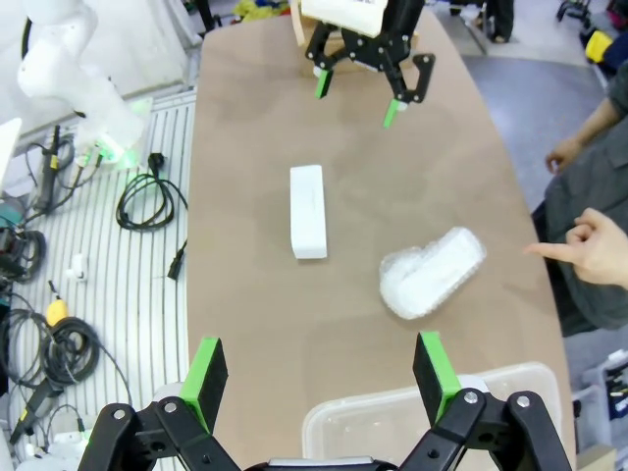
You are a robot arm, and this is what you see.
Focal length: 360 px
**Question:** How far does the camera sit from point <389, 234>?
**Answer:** 22.0 in

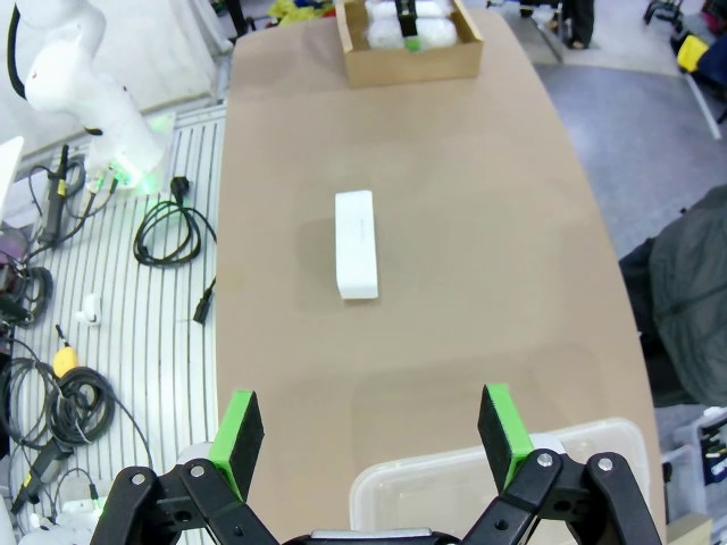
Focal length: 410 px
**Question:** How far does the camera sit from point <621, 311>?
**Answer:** 20.5 in

